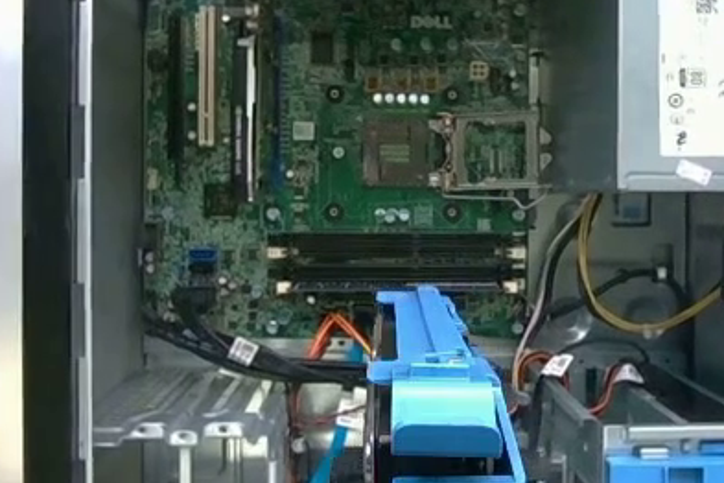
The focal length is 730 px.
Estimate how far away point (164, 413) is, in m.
0.354
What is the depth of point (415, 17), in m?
0.467
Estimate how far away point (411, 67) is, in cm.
46.7
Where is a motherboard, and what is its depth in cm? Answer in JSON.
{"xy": [345, 135], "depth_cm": 46.6}
